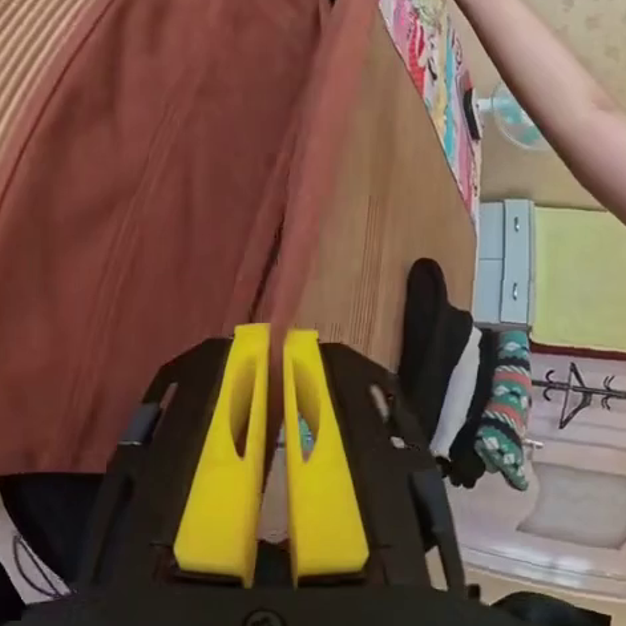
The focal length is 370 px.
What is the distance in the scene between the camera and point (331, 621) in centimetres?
4.4

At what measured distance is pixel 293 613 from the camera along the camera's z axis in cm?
4.5

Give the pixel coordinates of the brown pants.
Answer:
(157, 165)

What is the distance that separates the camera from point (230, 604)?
46mm

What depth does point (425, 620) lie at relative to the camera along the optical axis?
44mm

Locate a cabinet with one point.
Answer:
(516, 263)

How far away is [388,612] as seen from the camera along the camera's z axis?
4.6 cm

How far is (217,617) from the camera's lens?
0.142 feet
